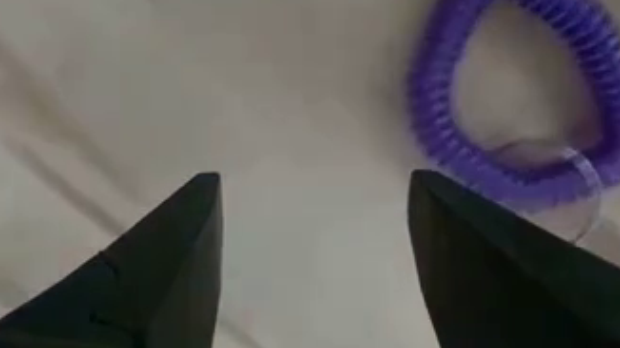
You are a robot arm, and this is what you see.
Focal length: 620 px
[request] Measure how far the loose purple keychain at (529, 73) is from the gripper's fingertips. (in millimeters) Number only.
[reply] 51
